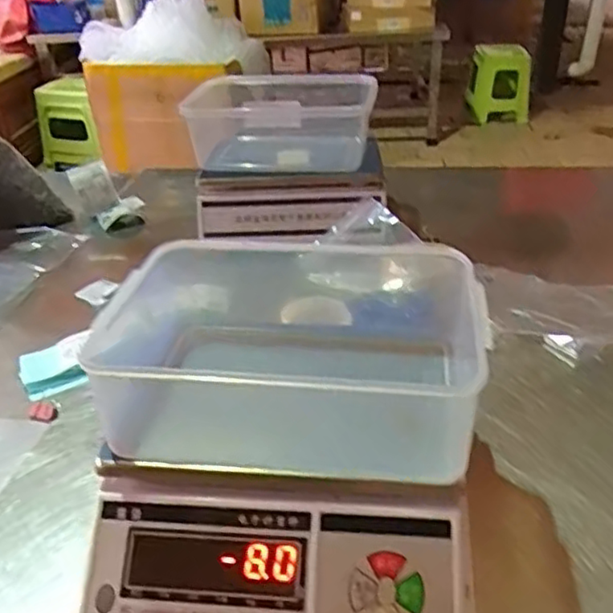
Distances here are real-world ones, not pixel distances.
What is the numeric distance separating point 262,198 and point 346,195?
0.408 feet

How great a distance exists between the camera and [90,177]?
105.3 cm

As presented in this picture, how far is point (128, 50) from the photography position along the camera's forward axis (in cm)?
222.1

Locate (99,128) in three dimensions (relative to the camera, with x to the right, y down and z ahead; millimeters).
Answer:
(-796, -682, 2474)

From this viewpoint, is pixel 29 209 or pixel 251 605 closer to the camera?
pixel 251 605

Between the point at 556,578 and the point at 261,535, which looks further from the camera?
the point at 556,578

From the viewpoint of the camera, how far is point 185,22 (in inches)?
85.96

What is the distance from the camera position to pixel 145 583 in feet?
1.469

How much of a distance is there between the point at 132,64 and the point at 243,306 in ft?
5.578

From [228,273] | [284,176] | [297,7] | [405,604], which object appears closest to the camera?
[405,604]

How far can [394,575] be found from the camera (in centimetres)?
43.0

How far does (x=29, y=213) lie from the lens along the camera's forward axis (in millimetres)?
1028

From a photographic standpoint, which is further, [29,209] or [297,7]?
[297,7]

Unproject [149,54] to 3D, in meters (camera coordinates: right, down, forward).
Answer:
(-0.549, -0.879, 2.245)

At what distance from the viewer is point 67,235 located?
3.401 feet

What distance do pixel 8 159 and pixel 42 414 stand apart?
529mm

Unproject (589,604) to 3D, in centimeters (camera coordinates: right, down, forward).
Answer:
(20.8, 22.0, 47.6)

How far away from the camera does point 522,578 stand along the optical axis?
0.491m

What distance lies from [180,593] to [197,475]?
7.9cm

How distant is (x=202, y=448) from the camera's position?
0.467 meters

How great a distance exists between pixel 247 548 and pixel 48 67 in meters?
2.662

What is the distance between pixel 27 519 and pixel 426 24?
8.631 ft

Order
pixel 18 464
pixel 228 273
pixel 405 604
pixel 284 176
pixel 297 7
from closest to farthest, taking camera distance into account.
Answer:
pixel 405 604, pixel 18 464, pixel 228 273, pixel 284 176, pixel 297 7
